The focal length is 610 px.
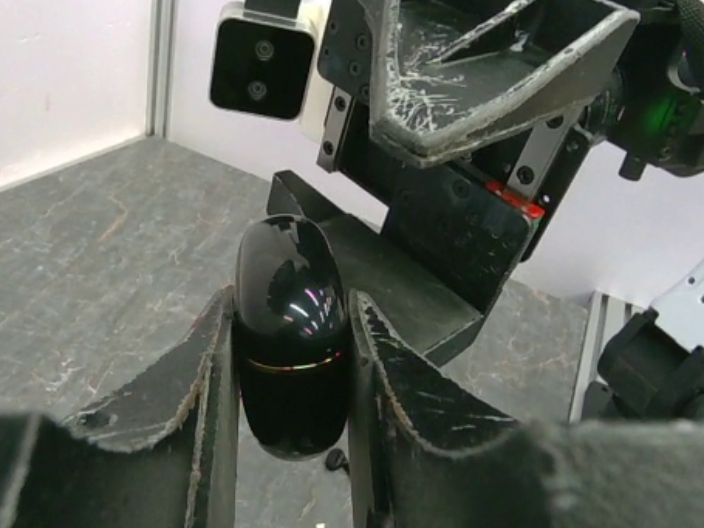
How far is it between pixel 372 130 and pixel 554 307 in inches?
28.06

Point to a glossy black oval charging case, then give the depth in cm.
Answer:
[288,355], 11.7 cm

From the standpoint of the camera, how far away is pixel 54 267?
629 mm

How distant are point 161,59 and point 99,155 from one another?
19.2 centimetres

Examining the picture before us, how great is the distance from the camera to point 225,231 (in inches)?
30.08

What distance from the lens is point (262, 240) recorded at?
0.435 feet

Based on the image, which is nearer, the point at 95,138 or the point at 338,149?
the point at 338,149

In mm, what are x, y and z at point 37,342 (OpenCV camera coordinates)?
(-287, 72, 534)

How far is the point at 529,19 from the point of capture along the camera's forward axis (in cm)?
15.9

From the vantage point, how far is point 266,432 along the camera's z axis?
128 mm

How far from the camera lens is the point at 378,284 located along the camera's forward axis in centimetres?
20.2

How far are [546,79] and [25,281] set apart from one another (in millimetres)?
601

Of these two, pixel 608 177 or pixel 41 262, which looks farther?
pixel 608 177

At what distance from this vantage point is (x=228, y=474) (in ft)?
0.339

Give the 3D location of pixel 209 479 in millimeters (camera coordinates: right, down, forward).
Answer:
(-19, 28, 79)

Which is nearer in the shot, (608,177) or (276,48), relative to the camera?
(276,48)

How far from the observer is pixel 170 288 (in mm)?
642

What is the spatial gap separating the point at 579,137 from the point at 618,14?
41 millimetres
